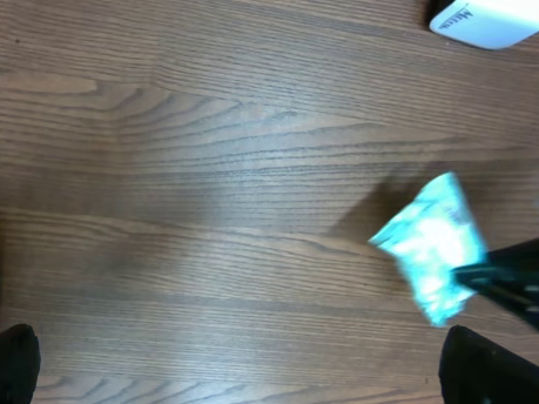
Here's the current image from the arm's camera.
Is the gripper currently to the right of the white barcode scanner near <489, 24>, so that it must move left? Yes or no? No
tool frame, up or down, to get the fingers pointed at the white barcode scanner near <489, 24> Up
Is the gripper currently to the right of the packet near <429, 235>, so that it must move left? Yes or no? No
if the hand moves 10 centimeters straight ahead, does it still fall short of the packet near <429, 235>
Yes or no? Yes
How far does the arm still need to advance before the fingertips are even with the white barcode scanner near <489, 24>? 0.312 meters
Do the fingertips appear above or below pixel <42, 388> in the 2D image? Above
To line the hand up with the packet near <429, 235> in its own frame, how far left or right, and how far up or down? Right: 0.172 meters, then down: 0.094 meters
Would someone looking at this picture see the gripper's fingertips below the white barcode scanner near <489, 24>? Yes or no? Yes
